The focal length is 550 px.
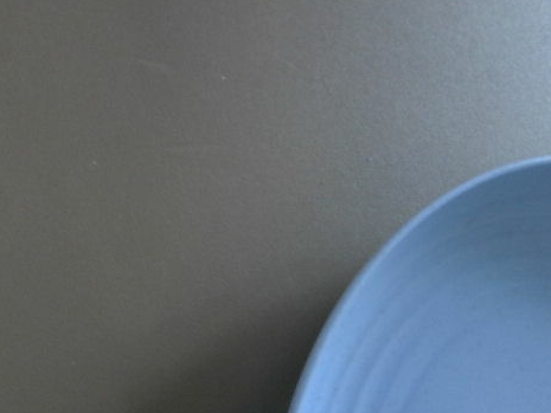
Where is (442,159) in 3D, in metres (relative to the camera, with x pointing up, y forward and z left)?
(0.017, 0.209, -0.061)

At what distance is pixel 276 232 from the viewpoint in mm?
181

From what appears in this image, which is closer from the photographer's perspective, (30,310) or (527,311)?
(30,310)

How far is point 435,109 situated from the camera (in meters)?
0.213

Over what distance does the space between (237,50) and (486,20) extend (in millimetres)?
108

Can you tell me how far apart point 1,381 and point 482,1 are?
22.4 centimetres

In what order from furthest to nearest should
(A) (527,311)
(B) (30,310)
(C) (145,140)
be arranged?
(A) (527,311) > (C) (145,140) > (B) (30,310)

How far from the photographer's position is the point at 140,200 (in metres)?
0.169

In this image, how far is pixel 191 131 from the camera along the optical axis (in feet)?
0.588

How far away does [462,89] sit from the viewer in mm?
220

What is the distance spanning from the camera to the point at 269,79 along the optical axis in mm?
193

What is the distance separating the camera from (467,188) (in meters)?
0.193

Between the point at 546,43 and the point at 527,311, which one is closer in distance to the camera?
the point at 527,311

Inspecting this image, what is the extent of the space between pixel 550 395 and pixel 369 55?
0.137 m

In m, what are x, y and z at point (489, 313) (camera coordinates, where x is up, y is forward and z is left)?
(-0.038, 0.197, -0.075)

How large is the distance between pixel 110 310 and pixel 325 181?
8.3 centimetres

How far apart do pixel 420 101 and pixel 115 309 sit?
13.4 cm

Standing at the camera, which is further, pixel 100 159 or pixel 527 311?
pixel 527 311

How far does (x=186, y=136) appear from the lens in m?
0.178

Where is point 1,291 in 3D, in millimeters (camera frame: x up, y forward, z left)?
(-24, 150, 77)

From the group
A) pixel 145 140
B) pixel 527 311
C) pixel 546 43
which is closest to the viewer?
pixel 145 140

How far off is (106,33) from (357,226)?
0.105 m

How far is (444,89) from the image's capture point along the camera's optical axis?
0.712 feet
